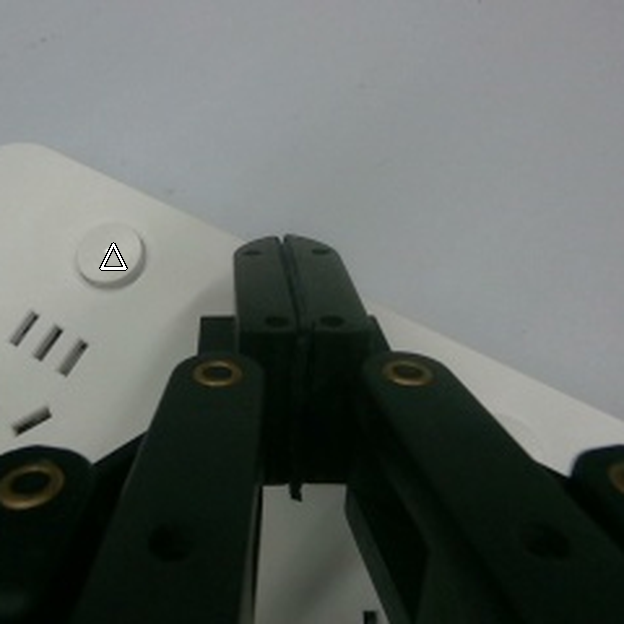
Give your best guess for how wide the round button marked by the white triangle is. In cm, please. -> 1.5 centimetres
